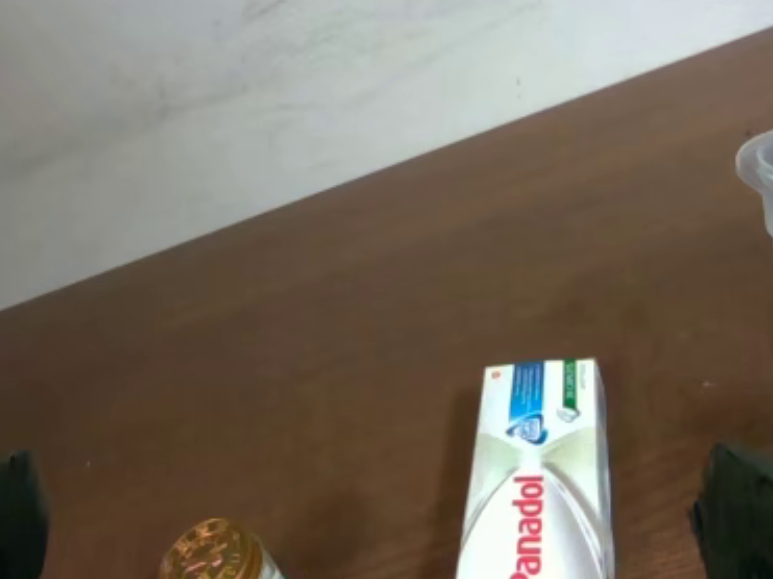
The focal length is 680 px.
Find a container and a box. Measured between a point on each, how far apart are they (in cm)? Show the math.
Container: at (219, 577), depth ~ 22.9 cm
Box: at (534, 552), depth ~ 23.3 cm
Difference in the image plane ~ 10.8 cm
Depth difference = 23.3 - 22.9 = 0.4 cm
Straight-line distance = sqrt(difference in the image plane**2 + depth difference**2) = sqrt(10.8**2 + 0.4**2) = 10.8 cm
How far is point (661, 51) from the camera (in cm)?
60.4
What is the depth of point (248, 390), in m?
0.415
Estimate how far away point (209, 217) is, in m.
0.637
